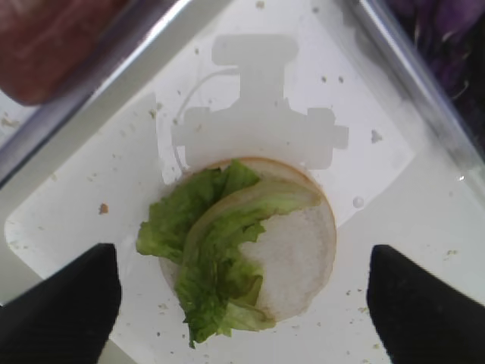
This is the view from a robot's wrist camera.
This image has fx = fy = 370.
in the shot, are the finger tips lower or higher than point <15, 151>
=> In the shot, the finger tips appear lower than point <15, 151>.
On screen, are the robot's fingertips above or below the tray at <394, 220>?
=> The robot's fingertips appear below the tray at <394, 220> in the image.
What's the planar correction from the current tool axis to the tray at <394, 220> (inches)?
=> The in-plane displacement from the gripper axis to the tray at <394, 220> amounts to 3.2 inches right and 1.0 inches down.
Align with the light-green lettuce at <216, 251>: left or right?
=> For the light-green lettuce at <216, 251>, it's left.
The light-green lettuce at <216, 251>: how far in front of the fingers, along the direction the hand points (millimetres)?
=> About 49 millimetres.
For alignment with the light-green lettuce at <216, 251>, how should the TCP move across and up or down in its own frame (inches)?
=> It's 0.5 inches left and 1.0 inches down in the gripper's frame.
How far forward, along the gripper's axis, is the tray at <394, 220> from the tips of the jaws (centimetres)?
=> It's 7.9 centimetres.
